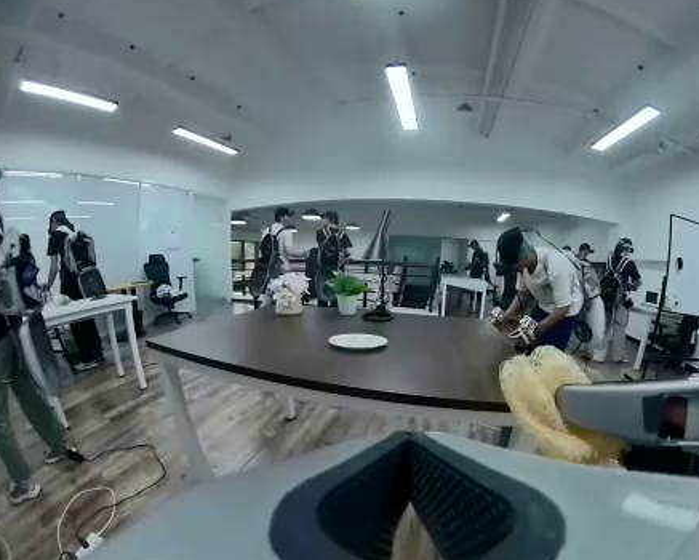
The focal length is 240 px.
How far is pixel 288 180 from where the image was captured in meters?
4.586

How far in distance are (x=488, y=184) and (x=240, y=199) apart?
4.734 m

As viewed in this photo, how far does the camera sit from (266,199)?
4822 mm

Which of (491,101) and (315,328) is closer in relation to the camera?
(315,328)

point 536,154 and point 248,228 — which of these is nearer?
point 536,154

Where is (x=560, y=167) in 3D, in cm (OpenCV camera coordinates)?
(331.7, -203.1, 291.7)

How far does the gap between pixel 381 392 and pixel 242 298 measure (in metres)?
5.332

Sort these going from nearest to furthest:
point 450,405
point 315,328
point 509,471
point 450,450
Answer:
point 509,471, point 450,450, point 450,405, point 315,328

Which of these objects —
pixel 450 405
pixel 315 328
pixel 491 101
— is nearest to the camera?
pixel 450 405

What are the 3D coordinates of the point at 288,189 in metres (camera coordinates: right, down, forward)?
(-1.178, -1.714, 4.626)

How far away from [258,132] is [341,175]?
184.2 centimetres

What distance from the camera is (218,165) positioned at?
463.4 centimetres

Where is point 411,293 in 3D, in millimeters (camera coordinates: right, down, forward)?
(1137, 240, 4339)

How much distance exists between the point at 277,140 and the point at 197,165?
1555 millimetres

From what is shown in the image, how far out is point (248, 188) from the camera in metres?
4.913

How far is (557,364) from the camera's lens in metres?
0.123

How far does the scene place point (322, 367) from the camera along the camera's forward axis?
55.8 cm

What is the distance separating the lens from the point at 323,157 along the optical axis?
4272 millimetres

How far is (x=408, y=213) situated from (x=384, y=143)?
1355 millimetres

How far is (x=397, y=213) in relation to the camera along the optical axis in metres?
4.624

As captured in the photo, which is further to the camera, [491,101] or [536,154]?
[536,154]

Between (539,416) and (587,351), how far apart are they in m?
3.543

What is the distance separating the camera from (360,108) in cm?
351.0
